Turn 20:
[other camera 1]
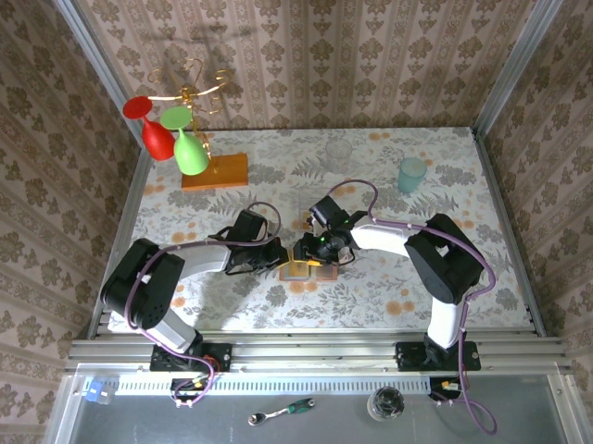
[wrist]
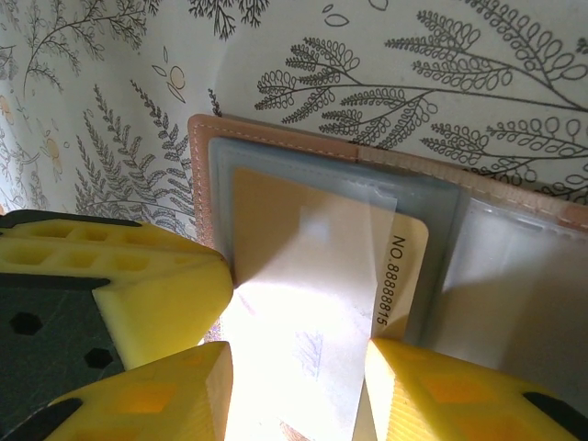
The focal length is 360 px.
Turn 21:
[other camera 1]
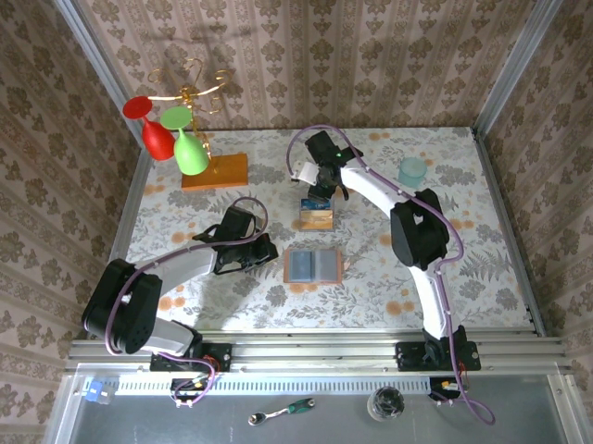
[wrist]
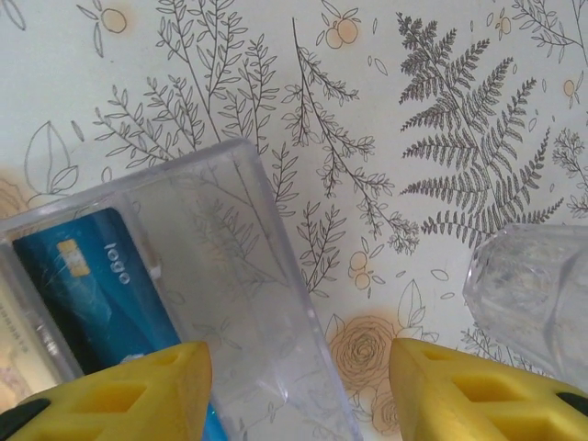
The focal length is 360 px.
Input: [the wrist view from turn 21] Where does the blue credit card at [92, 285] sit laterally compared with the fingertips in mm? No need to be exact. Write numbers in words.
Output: Fifty-eight millimetres to the left.
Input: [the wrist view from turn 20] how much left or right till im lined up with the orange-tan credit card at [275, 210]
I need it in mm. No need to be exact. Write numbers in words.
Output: Seven millimetres to the left.
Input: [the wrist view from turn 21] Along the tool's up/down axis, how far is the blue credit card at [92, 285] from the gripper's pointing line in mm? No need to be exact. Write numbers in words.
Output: Thirteen millimetres up.
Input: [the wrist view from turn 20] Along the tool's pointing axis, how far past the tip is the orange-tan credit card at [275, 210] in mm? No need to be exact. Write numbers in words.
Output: Twenty-two millimetres.
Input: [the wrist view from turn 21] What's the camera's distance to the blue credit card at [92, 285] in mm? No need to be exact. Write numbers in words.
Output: Ninety-nine millimetres.
